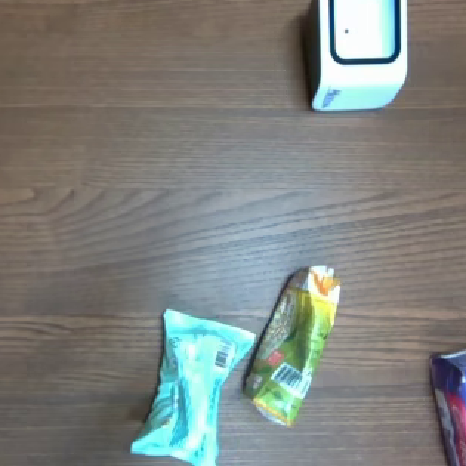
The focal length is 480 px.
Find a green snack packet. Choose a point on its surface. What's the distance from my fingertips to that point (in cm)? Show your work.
Where the fingertips would meet: at (215, 371), depth: about 9.5 cm
Green snack packet: at (283, 370), depth: about 40.9 cm
Forward = object depth - fingertip depth = 40.9 - 9.5 = 31.4 cm
Right of the fingertips: about 5.5 cm
Down from the fingertips: about 11.0 cm
Total distance = sqrt(forward^2 + right^2 + down^2) = sqrt(31.4^2 + 5.5^2 + 11.0^2) = 33.7 cm
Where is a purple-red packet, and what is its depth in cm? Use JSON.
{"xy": [454, 367], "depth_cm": 43.4}
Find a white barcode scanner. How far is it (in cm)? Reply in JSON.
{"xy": [355, 28], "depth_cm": 46.6}
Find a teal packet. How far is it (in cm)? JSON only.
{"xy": [207, 345], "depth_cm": 43.2}
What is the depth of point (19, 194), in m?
0.475
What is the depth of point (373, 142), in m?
0.522
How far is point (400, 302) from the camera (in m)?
0.487
